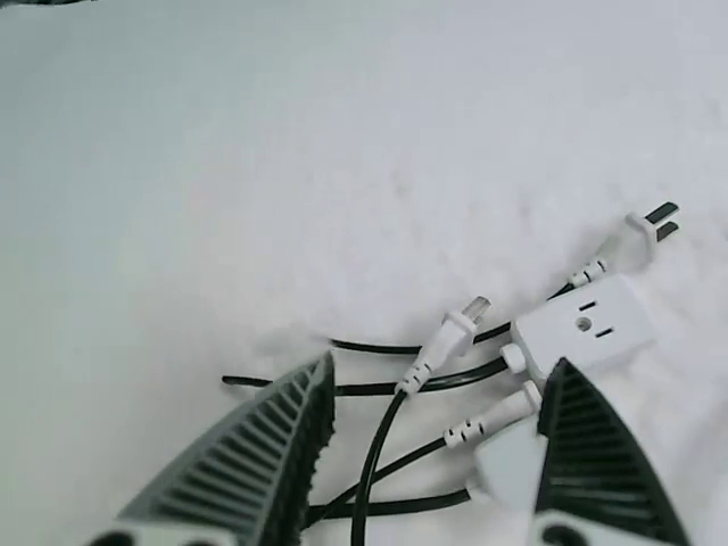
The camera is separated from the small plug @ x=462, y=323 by 7.9 inches.
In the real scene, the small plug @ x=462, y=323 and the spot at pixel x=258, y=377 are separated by 3.8 inches, point to point.
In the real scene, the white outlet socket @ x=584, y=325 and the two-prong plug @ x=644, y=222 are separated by 2.3 inches, point to point.
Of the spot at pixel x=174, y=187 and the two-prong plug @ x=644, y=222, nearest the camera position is the two-prong plug @ x=644, y=222.
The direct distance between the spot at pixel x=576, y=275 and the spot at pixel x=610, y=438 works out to 4.9 inches.
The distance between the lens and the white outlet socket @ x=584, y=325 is 7.8 inches.
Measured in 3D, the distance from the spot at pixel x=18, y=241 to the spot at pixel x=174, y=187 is 4.1 inches.
